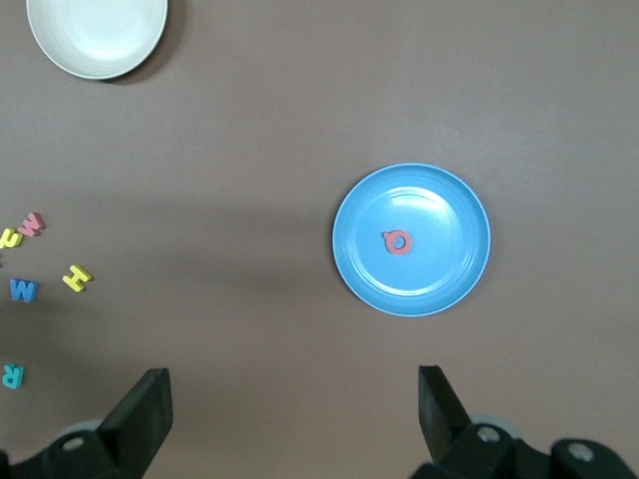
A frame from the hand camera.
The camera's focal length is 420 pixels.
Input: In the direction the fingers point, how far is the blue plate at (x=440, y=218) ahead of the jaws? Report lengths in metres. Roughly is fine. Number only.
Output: 0.38
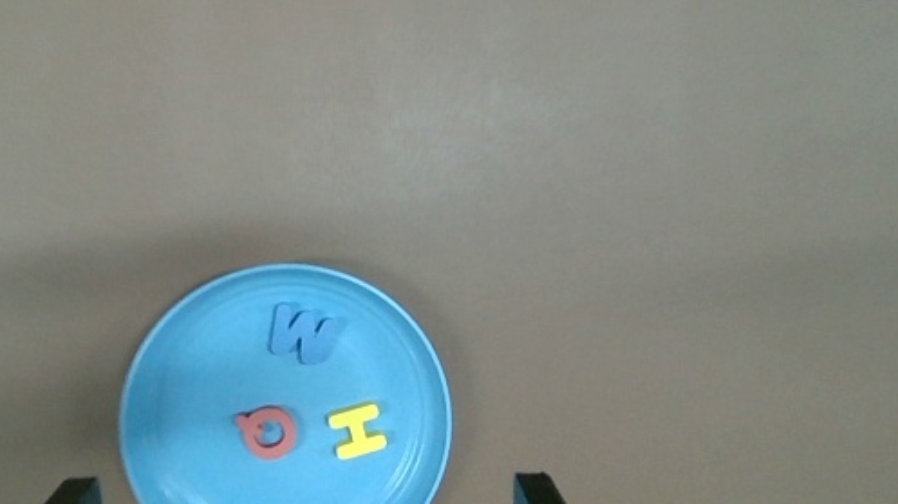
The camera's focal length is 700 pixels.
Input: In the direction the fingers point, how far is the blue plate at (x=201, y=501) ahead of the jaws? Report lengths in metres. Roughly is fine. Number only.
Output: 0.25
